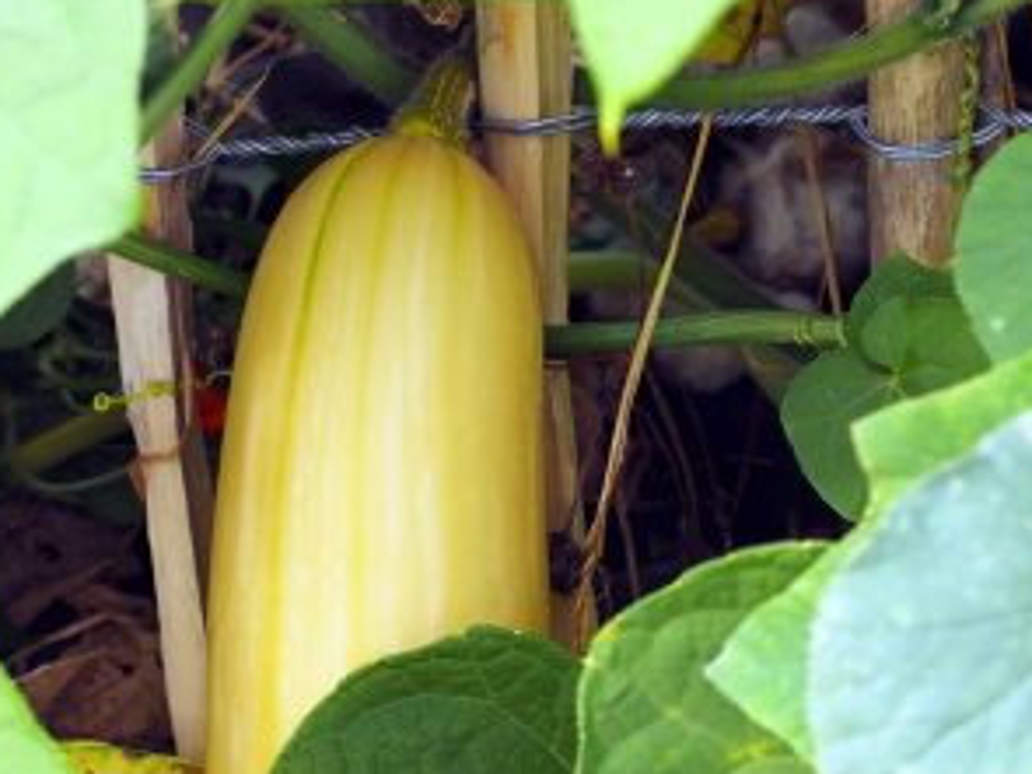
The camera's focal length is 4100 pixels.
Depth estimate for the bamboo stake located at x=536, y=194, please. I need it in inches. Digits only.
39.2

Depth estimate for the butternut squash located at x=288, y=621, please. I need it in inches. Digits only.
39.1

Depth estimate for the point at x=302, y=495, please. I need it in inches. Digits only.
38.7

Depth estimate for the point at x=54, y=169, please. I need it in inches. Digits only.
28.3

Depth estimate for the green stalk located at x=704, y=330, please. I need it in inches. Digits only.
39.6

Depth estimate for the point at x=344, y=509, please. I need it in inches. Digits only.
38.6

